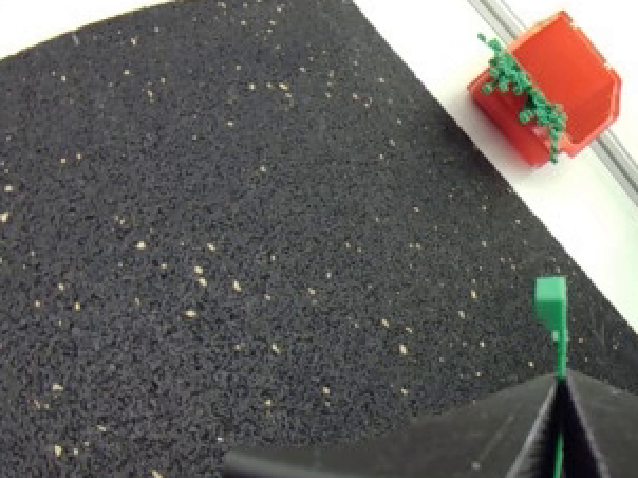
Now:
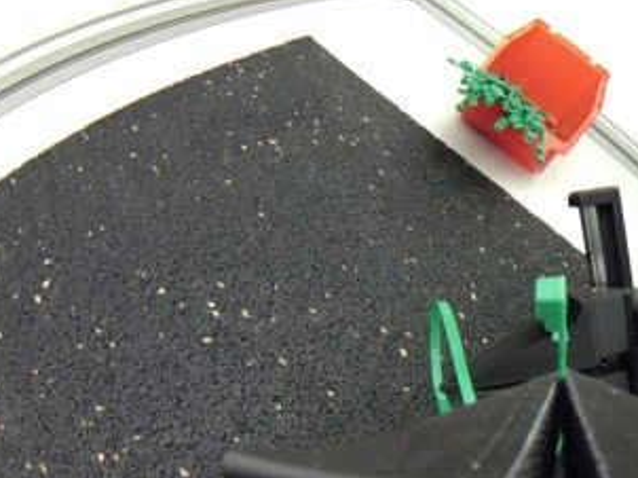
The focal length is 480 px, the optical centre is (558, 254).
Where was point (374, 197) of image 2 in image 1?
[383, 169]
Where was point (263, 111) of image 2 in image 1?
[276, 49]
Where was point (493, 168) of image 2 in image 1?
[498, 156]
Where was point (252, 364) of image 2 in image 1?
[241, 349]
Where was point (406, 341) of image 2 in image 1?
[407, 337]
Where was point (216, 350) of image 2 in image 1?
[201, 327]
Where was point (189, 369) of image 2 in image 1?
[167, 347]
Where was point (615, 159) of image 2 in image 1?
[605, 166]
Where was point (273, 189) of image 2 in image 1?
[279, 141]
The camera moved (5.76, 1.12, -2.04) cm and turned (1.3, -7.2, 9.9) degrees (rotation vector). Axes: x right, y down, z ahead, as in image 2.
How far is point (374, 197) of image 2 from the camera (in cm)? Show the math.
In image 1: (383, 169)
Lens distortion: too large to triangulate
Depth: about 38.2 cm
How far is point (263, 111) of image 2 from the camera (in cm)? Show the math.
In image 1: (276, 49)
Lens distortion: too large to triangulate
Depth: about 35.0 cm
